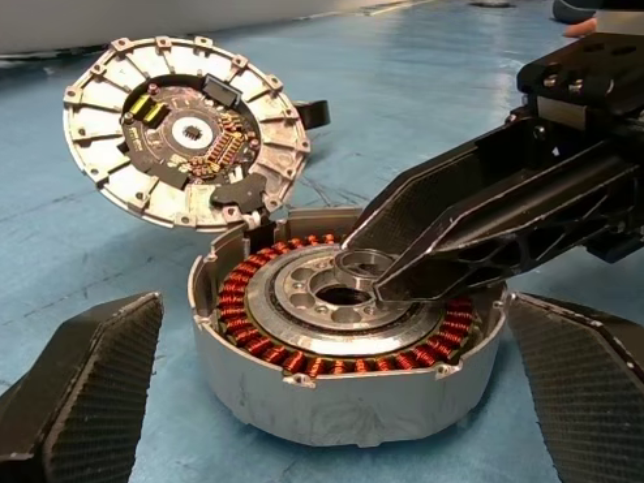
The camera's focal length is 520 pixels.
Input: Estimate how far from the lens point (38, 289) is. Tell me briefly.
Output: Relative to the camera, point (38, 289) sits at a depth of 199 millimetres.
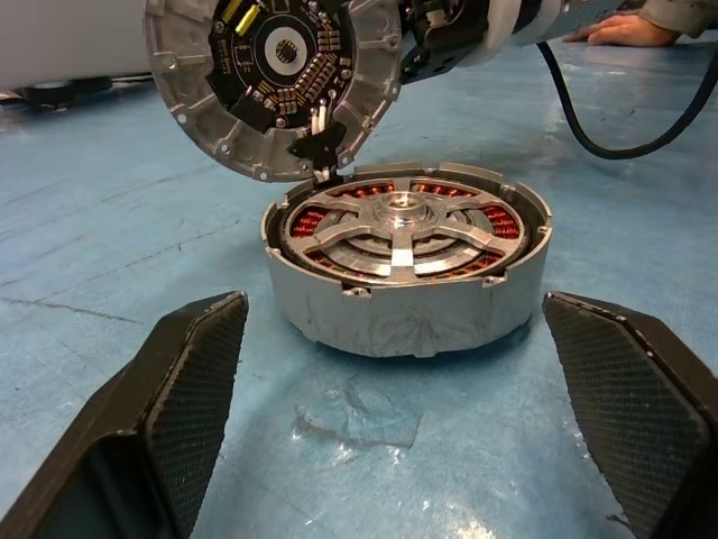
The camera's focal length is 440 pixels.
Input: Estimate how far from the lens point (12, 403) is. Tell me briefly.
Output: Relative to the camera, point (12, 403) sits at a depth of 128 millimetres.
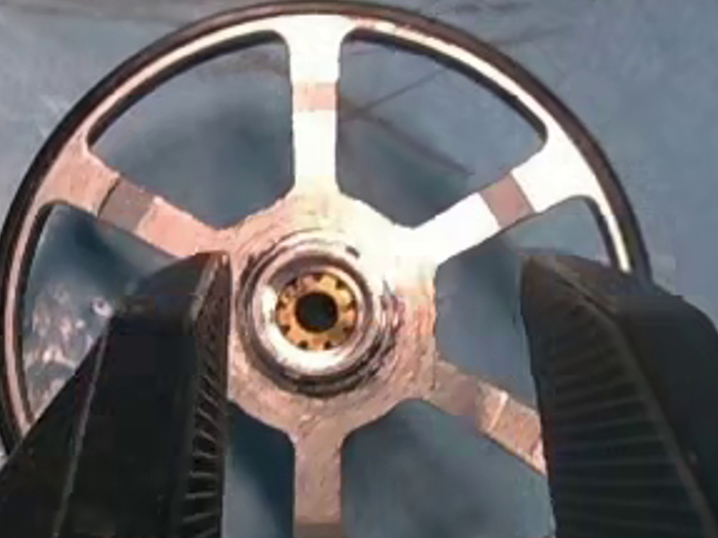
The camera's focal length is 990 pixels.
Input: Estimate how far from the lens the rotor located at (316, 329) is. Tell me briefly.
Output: Relative to the camera, the rotor located at (316, 329) sits at a depth of 115 millimetres.
